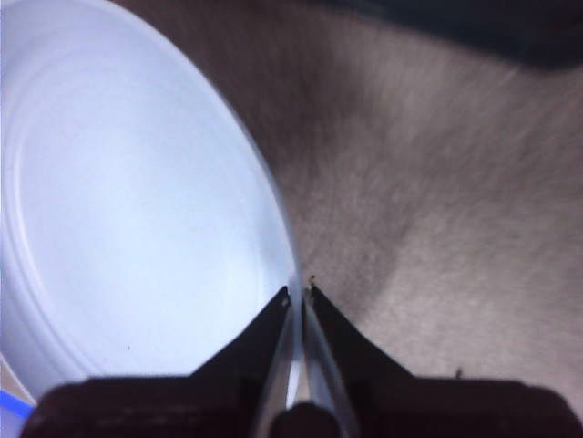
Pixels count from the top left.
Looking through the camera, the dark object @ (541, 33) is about 14 cm away.
